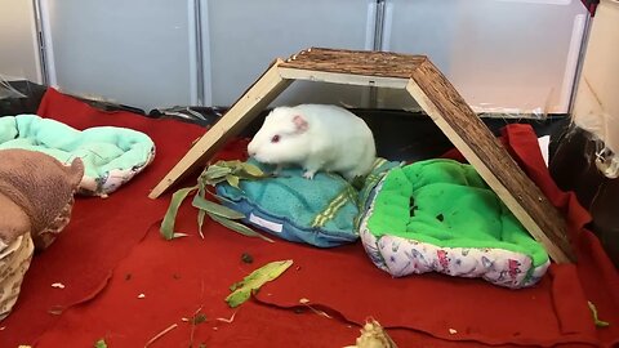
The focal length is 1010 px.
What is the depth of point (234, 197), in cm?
183.0
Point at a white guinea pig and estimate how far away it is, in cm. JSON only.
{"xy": [315, 141], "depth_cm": 186.1}
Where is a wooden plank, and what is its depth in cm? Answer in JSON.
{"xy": [489, 159], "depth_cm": 167.7}
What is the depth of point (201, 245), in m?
1.76
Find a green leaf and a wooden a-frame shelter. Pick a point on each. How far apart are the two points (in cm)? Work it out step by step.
Green leaf: pixel (255, 281), depth ~ 164.8 cm
Wooden a-frame shelter: pixel (432, 106), depth ~ 166.5 cm
Gap in the image plane ~ 40.8 cm
Depth gap = 166.5 - 164.8 = 1.7 cm
Total distance = sqrt(gap in the image plane**2 + depth gap**2) = sqrt(40.8**2 + 1.7**2) = 40.8 cm
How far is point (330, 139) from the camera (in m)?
1.87
